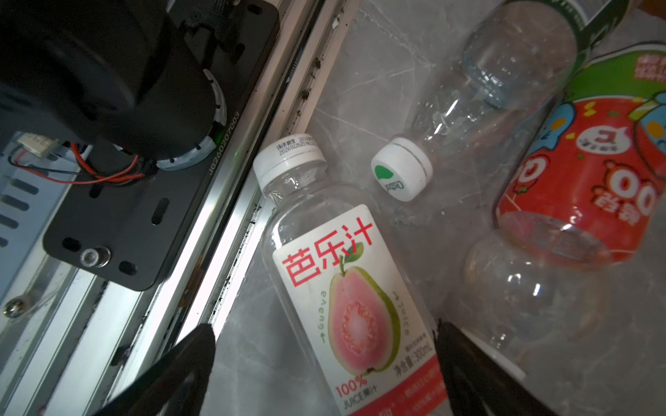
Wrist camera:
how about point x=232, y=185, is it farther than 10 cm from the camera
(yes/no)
yes

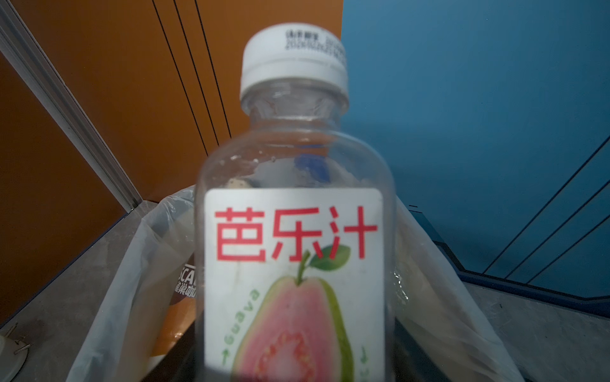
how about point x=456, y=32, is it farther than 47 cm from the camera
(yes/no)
no

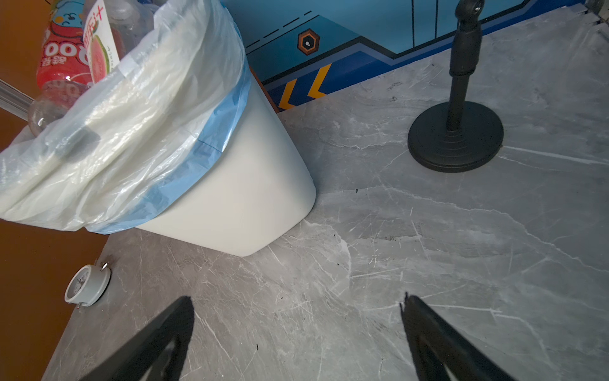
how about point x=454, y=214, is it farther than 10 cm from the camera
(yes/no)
yes

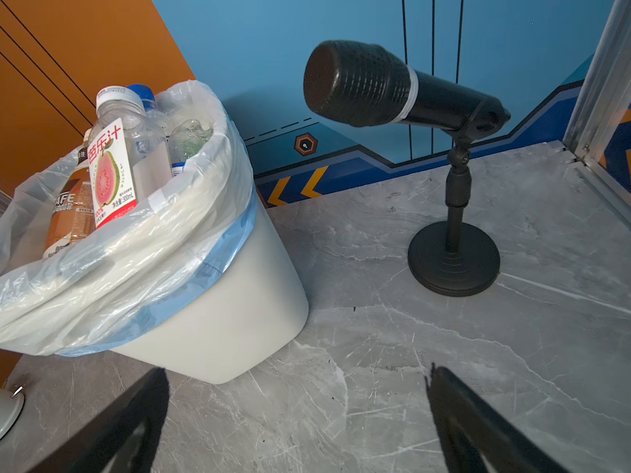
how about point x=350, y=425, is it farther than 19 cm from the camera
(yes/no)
yes

